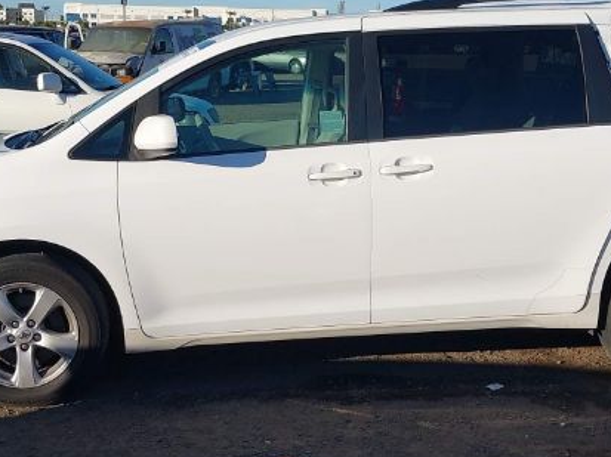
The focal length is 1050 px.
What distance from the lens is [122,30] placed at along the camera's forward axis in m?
22.1

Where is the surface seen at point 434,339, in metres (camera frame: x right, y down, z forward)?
(0.77, 0.66, 6.34)

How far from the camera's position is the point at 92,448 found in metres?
4.77

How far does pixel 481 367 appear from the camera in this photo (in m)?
5.82

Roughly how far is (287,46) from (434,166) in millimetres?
967

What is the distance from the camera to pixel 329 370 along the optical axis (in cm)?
580

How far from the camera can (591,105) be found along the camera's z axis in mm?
5386

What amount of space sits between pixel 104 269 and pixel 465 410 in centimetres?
189

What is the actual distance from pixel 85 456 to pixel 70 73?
7.31 metres

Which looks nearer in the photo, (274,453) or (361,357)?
(274,453)

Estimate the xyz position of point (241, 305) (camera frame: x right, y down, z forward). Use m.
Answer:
(-0.31, 0.38, 5.21)

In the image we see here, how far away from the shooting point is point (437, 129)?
5286 mm

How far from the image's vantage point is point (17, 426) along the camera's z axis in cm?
504

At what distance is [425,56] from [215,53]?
1.07 meters

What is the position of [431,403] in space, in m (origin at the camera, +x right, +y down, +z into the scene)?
(0.63, 0.87, 5.27)

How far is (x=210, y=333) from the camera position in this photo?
17.2 feet

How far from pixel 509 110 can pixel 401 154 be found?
2.11 ft

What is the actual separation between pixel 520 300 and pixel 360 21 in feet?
5.42

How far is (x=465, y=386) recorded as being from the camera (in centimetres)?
551
